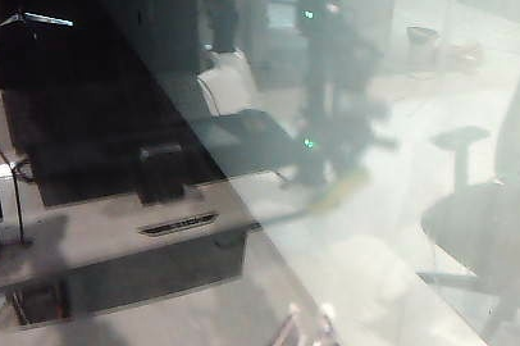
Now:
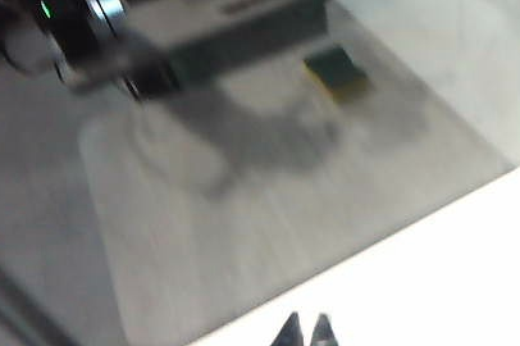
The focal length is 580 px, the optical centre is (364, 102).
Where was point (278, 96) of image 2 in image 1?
[181, 337]
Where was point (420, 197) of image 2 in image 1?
out of view
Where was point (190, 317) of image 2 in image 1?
out of view
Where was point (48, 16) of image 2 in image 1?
out of view
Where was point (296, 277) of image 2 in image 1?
out of view
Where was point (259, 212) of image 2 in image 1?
out of view
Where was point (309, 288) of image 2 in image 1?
out of view
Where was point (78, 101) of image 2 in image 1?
out of view
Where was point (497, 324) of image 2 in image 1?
out of view
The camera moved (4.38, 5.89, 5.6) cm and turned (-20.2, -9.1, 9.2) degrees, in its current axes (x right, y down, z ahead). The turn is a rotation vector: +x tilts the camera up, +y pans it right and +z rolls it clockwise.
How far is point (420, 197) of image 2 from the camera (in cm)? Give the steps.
Match in image 1: out of view, so can't triangulate
Estimated depth ~ 72.0 cm
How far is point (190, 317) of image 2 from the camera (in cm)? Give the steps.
Match in image 1: out of view, so can't triangulate
Estimated depth ~ 64.0 cm
